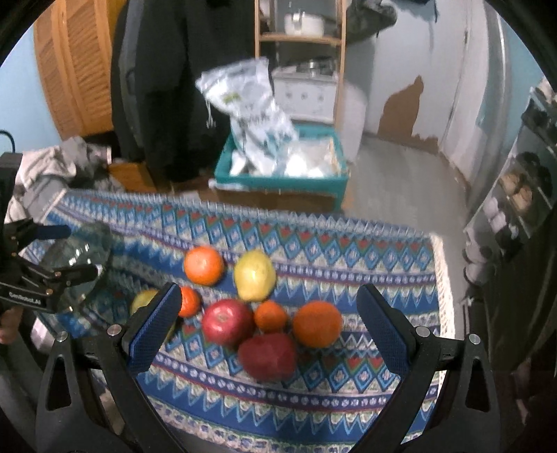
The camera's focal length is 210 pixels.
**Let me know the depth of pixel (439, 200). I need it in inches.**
38

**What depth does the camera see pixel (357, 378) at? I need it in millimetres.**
229

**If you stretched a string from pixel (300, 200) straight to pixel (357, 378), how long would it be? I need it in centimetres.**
45

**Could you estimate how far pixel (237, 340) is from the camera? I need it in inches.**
10

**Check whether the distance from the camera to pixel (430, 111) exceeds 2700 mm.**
Nope.

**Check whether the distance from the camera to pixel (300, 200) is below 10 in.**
Nope.

